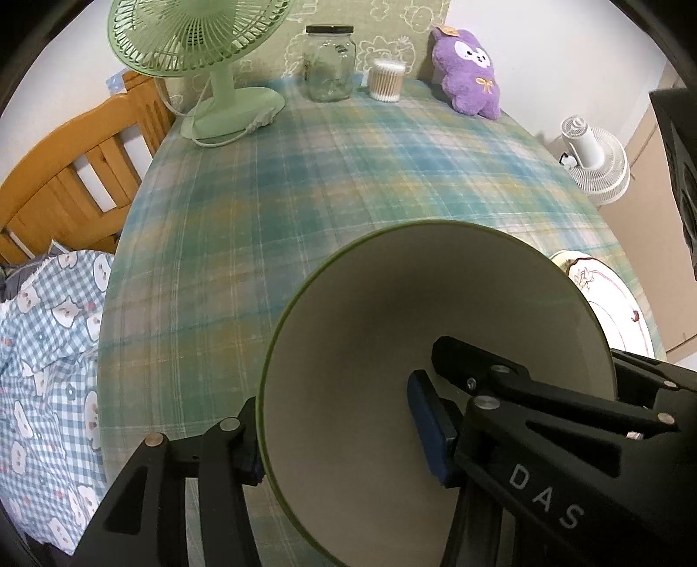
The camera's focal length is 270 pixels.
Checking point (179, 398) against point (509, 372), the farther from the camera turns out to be point (179, 398).
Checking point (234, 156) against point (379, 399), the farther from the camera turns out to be point (234, 156).
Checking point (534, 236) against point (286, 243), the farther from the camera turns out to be point (534, 236).
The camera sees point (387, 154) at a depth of 0.275m.
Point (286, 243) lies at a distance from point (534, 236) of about 0.260m.
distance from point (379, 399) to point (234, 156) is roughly 0.301m
